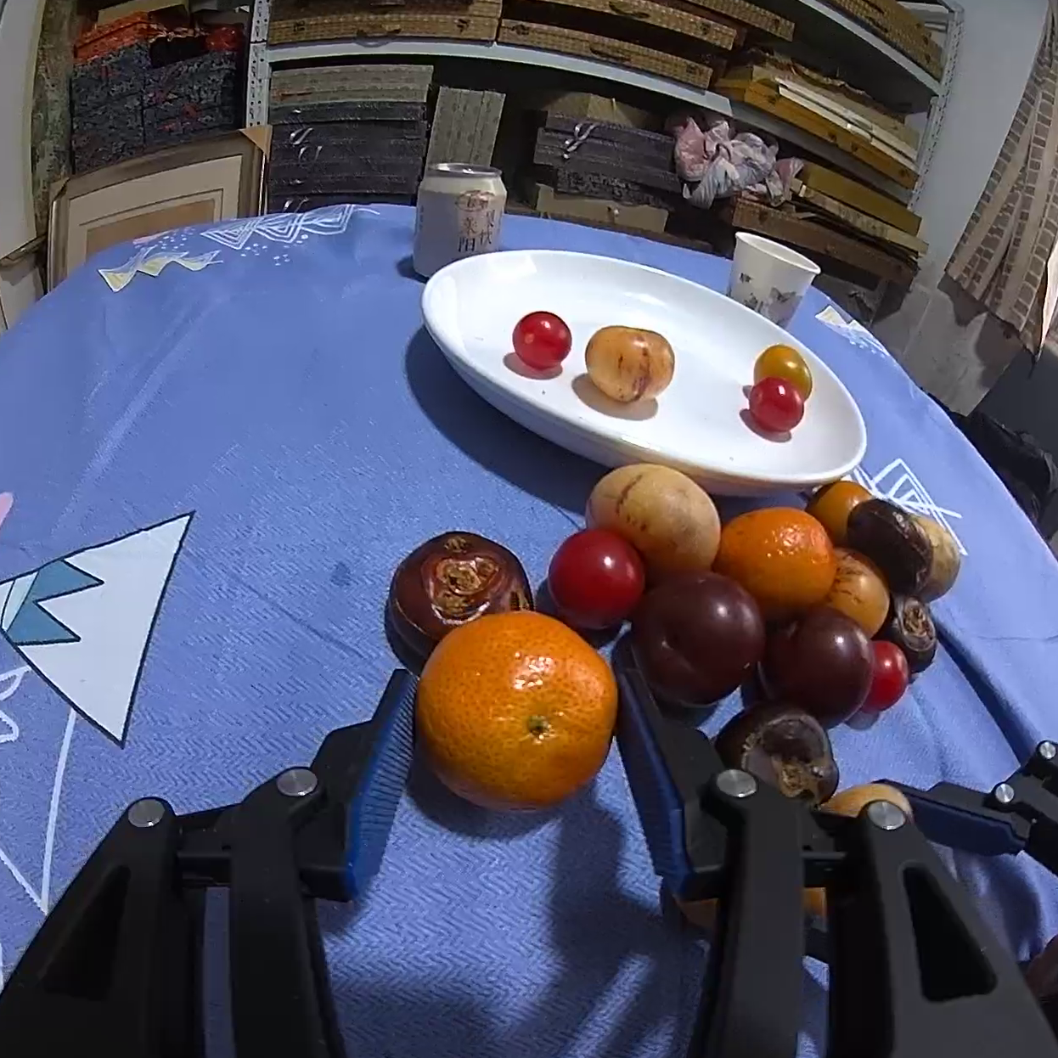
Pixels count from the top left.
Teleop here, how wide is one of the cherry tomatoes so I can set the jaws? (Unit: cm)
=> 3.0 cm
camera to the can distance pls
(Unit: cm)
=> 30.8 cm
